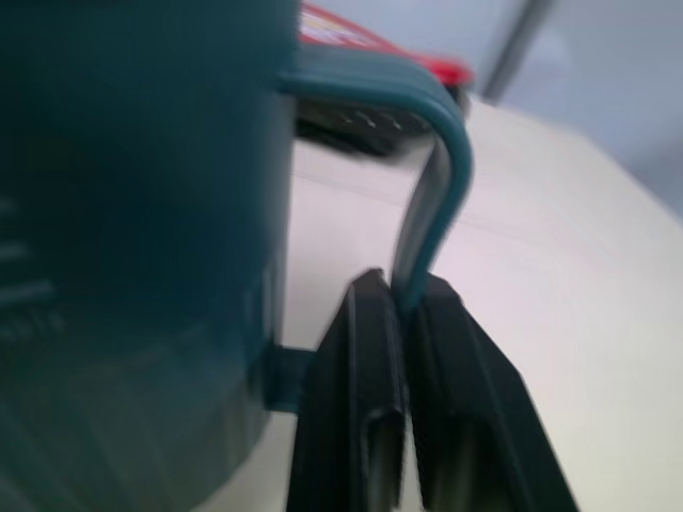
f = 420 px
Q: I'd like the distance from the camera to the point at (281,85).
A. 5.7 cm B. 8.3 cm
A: A
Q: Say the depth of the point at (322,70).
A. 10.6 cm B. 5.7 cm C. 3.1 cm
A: B
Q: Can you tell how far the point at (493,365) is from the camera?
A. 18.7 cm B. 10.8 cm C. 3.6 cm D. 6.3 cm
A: D
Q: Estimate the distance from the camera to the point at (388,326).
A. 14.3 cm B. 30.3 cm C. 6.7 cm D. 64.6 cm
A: C
